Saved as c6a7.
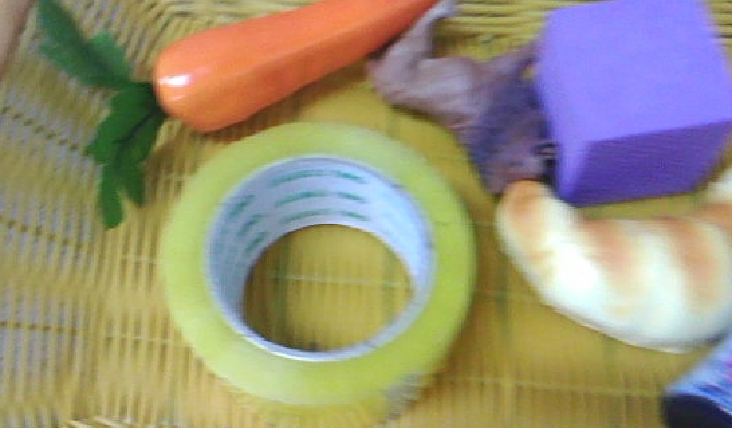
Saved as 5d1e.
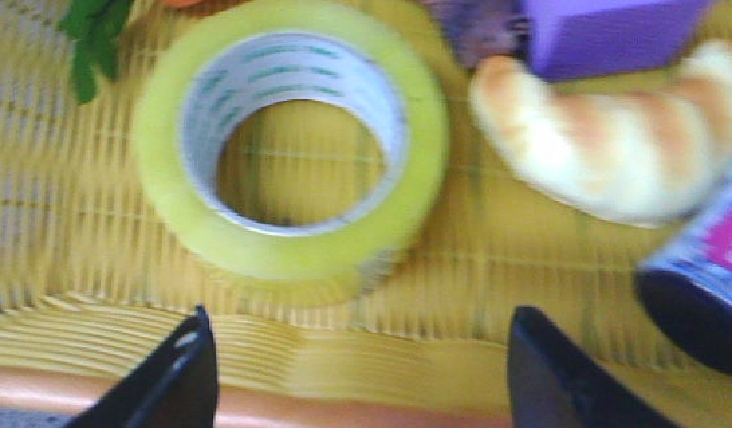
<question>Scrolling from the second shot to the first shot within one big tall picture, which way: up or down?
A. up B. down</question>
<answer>A. up</answer>
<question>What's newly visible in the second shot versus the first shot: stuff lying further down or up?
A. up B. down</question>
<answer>B. down</answer>
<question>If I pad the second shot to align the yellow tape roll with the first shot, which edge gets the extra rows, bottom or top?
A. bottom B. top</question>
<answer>B. top</answer>
